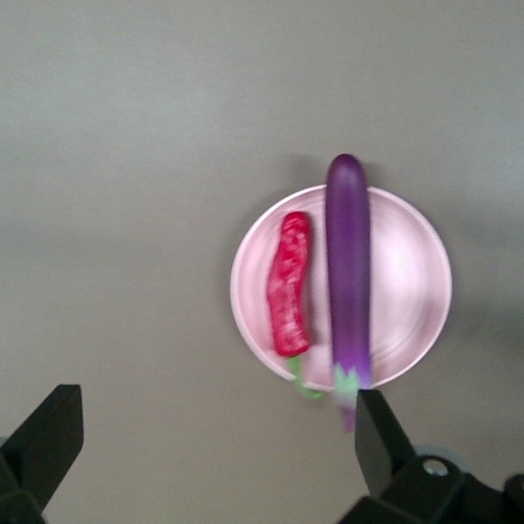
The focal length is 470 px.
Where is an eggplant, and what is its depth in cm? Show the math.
Position in the image: (347, 208)
Endpoints: (330, 293), (369, 291)
Size in pixels = sqrt((369 - 330)^2 + (293 - 291)^2) = 39 px
Real size: about 3.3 cm
Distance = focal length * real size / size in pixels = 470 * 3.3 / 39 = 39.8 cm
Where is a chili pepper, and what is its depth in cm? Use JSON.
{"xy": [291, 256], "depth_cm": 41.8}
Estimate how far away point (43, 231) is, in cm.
48.2
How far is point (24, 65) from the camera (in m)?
0.453
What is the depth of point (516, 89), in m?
0.401
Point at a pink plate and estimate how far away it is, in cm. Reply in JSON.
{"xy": [411, 268], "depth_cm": 43.1}
